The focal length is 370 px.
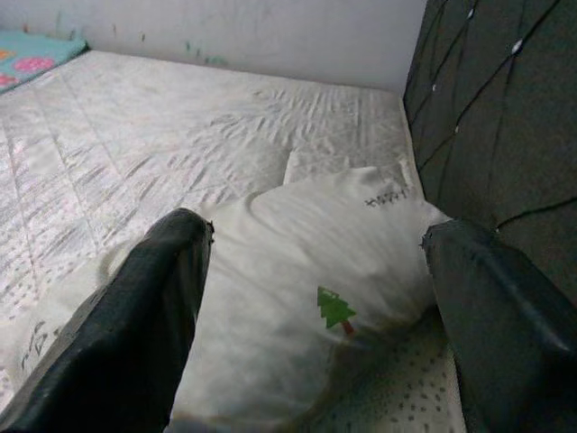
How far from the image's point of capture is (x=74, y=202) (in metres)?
0.729

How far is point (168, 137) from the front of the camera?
3.142 ft

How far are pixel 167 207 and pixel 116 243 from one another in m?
0.126

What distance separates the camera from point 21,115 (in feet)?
3.273

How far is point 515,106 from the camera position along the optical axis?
467 millimetres

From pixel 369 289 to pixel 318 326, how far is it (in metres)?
0.081

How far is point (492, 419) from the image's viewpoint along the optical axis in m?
0.073

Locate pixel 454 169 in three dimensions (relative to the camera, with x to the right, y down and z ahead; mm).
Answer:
(295, -76, 649)

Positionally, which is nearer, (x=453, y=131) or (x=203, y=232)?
(x=203, y=232)

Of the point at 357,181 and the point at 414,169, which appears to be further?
the point at 414,169

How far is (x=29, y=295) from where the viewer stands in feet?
1.814

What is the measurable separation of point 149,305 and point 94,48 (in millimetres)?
1765

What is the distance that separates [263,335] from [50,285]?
15.94 inches

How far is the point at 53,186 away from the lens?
0.765m

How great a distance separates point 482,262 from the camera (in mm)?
75

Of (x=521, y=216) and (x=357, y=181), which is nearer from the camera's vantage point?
(x=521, y=216)

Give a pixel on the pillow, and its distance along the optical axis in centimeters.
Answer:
(306,316), 38.0 centimeters

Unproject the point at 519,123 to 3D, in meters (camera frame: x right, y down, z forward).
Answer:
(0.283, -0.109, 0.449)
